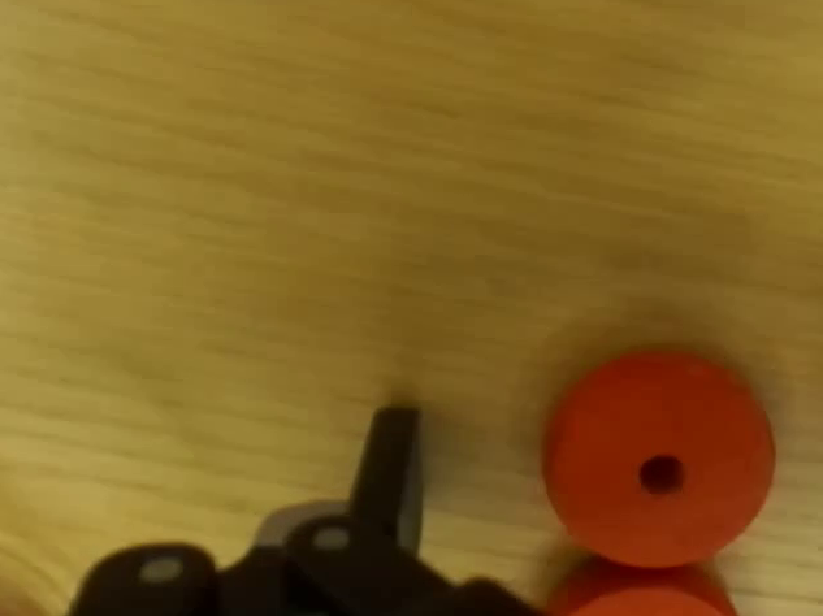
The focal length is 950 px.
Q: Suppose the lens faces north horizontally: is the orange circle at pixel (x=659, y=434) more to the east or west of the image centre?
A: east
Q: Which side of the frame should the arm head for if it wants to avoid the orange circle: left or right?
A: left
